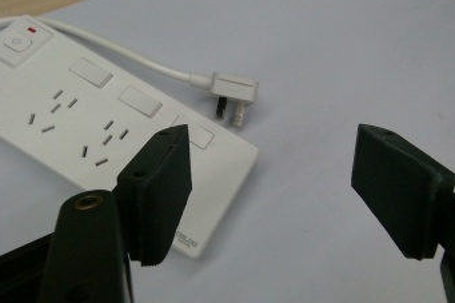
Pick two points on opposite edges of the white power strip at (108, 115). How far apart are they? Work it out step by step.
Actual size: about 8.6 cm
Edges: (70, 181), (133, 75)
Size in the image = sqrt((133 - 70)^2 + (181 - 75)^2) = 123 px
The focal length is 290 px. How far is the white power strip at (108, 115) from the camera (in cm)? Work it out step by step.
Distance = focal length * actual size / size in the image = 290 * 8.6 / 123 = 20.3 cm
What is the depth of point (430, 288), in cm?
21.2
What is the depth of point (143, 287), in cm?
18.8
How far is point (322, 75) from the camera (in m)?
0.268
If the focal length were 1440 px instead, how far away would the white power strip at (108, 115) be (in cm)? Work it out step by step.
Distance = focal length * actual size / size in the image = 1440 * 8.6 / 123 = 100.7 cm
